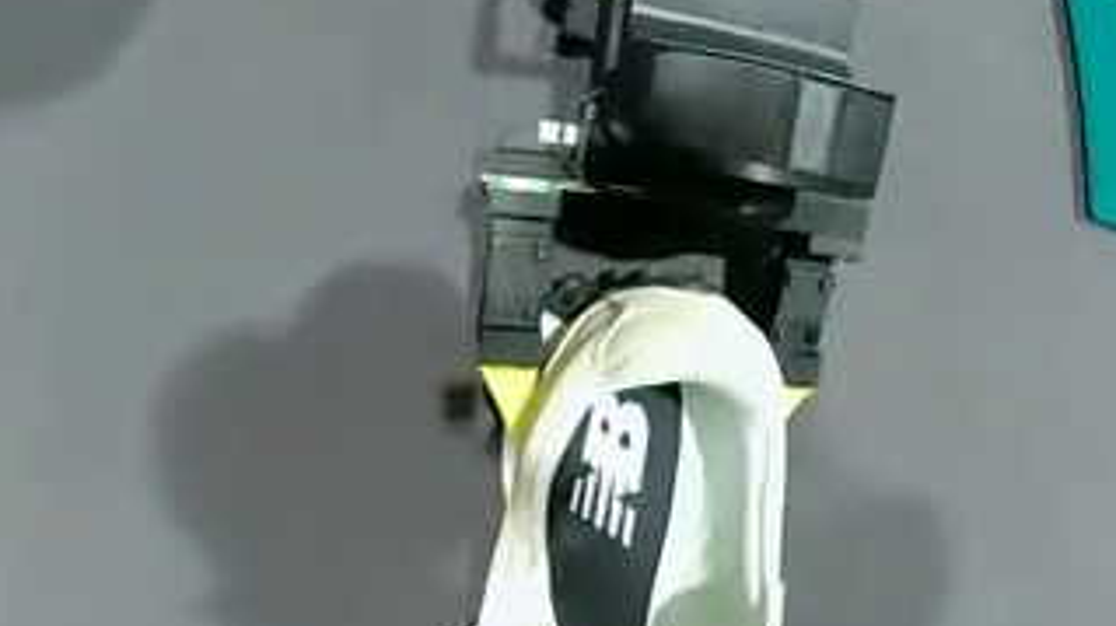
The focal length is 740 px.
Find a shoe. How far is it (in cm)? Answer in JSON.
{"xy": [634, 557], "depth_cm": 27.4}
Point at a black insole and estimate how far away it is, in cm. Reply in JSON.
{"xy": [613, 480], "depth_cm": 26.5}
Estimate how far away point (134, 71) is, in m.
0.28
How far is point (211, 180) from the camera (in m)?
0.28
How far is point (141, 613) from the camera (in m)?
0.29
